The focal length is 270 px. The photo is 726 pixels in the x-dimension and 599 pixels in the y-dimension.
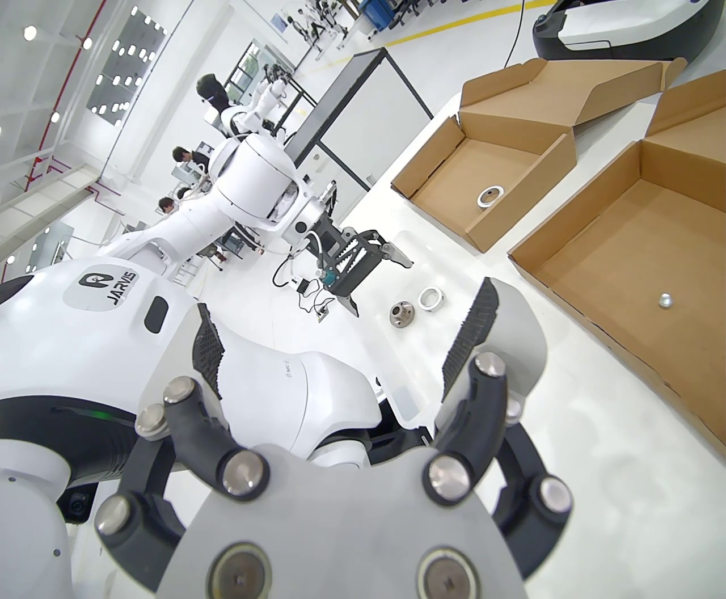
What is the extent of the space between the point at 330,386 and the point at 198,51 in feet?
20.686

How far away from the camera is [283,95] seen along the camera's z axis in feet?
5.482

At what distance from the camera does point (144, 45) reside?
13.929 ft

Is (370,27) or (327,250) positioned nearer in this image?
(327,250)

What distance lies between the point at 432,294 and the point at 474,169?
308 mm

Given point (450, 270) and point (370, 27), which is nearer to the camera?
point (450, 270)

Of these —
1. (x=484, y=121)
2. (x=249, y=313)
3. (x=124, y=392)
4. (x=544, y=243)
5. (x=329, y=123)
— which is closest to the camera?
(x=124, y=392)

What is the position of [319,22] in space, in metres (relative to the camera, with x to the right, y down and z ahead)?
(-0.460, -4.289, 4.106)

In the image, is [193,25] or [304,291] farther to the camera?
[193,25]

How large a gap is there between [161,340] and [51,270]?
0.513ft

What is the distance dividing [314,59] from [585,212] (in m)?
5.579

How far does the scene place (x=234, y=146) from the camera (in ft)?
1.063

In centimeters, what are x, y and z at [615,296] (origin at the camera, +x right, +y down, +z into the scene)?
(33.2, 0.7, 31.4)

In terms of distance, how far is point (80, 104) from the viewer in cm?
445.8

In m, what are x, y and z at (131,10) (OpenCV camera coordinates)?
(-3.490, -4.561, 3.916)

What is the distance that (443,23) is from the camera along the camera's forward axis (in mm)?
2810

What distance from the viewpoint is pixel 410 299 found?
1.853 feet

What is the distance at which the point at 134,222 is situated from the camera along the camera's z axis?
5.614 metres

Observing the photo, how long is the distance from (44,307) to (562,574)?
2.005ft

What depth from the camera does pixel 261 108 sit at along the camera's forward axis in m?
1.627

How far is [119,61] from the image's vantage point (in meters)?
4.280

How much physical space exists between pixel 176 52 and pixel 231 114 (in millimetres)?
4461

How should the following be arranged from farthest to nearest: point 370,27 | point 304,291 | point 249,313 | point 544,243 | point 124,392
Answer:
1. point 370,27
2. point 249,313
3. point 304,291
4. point 544,243
5. point 124,392
